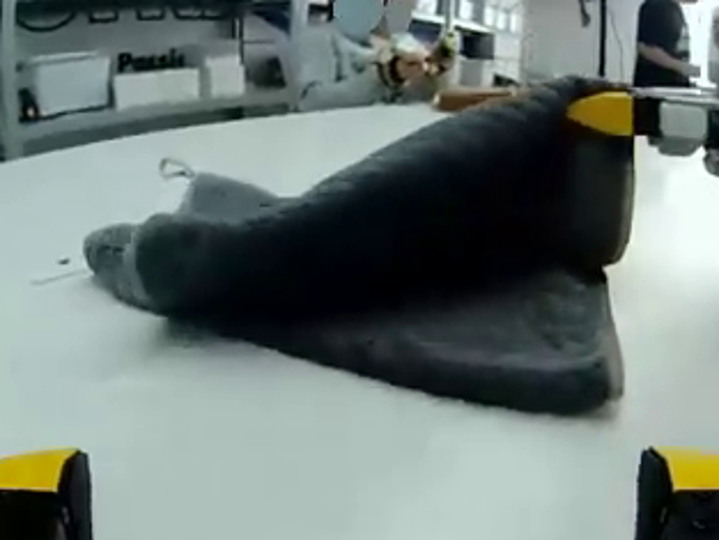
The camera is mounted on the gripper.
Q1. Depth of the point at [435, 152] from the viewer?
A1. 264 mm

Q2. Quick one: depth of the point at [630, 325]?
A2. 272 mm

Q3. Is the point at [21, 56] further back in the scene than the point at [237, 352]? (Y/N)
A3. Y

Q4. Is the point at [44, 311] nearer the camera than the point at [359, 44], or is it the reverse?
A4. the point at [44, 311]

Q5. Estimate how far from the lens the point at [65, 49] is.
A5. 1997 mm

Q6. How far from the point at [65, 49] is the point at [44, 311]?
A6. 2461 mm

